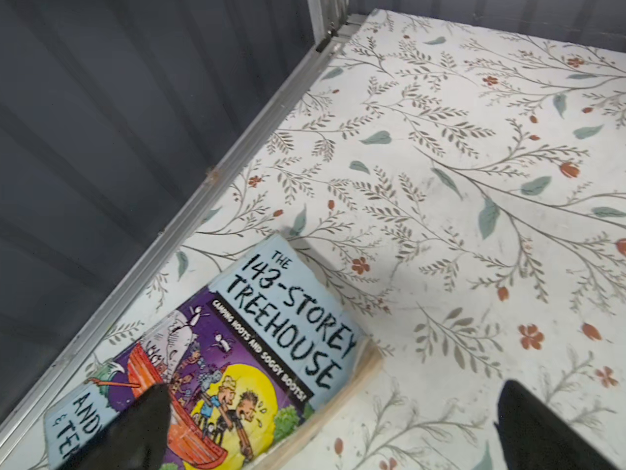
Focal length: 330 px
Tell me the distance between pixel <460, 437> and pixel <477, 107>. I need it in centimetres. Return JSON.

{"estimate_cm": 28.2}

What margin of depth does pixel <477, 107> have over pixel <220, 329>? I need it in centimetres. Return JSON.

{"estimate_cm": 8.3}

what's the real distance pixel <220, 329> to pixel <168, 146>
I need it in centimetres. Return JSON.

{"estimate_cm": 20.4}

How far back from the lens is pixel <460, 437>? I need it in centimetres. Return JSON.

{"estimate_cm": 20.8}

